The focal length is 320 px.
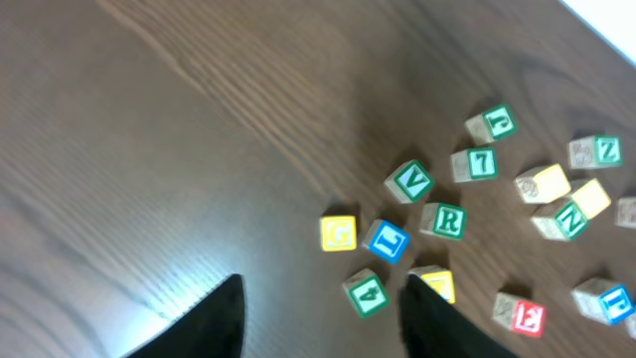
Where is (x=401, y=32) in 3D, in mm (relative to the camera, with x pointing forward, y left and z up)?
(346, -88, 158)

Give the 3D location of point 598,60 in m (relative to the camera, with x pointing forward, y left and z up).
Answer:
(0.365, -0.318, 0.136)

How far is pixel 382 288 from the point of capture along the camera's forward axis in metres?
0.291

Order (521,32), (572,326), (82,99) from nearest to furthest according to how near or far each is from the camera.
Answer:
(82,99), (572,326), (521,32)

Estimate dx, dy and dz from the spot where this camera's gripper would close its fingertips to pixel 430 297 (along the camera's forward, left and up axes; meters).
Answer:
(-0.019, -0.027, 0.005)

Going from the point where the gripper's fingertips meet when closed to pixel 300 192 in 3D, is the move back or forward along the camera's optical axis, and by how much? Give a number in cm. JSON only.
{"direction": "forward", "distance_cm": 22.6}

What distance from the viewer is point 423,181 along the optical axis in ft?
0.994

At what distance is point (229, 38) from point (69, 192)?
214 mm

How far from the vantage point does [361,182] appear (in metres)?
0.328

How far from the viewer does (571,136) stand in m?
0.354

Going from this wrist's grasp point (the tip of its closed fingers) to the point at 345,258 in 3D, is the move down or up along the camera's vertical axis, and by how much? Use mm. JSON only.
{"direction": "down", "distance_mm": 44}

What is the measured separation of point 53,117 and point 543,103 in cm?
50.6

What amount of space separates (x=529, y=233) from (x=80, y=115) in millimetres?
469

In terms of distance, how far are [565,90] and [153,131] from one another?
444 mm

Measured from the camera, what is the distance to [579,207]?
316mm

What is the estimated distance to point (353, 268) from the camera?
320 mm

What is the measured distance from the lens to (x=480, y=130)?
1.071 feet

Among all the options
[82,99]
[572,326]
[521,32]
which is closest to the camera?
[82,99]

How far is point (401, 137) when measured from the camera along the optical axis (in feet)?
1.103

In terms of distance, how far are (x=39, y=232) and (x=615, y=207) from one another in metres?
0.589

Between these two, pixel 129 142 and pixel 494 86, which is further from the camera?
pixel 494 86

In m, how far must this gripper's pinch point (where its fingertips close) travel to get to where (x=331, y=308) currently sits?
0.238

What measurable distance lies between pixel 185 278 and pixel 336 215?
15.6 centimetres

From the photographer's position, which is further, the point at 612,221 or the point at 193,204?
the point at 612,221

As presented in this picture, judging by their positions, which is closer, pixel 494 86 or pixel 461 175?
pixel 461 175

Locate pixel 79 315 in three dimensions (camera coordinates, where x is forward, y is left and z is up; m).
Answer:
(0.293, 0.222, -0.125)

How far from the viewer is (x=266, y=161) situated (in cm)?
32.1
